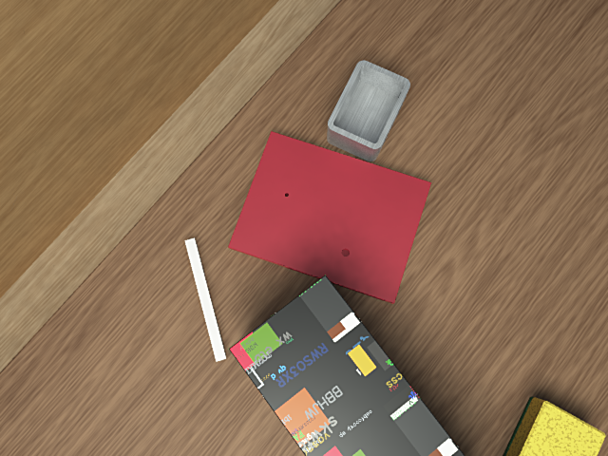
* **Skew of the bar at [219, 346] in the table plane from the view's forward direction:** 13°
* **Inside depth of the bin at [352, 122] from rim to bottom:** 3.5 centimetres
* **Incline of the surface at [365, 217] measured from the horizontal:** 0°
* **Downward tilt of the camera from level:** 79°
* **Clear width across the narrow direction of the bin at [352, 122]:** 4.8 centimetres
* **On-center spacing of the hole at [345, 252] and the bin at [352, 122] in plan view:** 14.8 centimetres
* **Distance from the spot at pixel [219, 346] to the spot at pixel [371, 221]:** 19.6 centimetres
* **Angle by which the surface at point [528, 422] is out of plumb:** 0°
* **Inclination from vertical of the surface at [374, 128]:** 90°
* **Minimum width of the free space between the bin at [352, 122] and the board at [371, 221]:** 0.5 centimetres
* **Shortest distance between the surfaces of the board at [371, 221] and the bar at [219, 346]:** 3.1 centimetres
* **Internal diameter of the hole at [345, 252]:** 0.8 centimetres
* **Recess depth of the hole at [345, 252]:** 0.7 centimetres
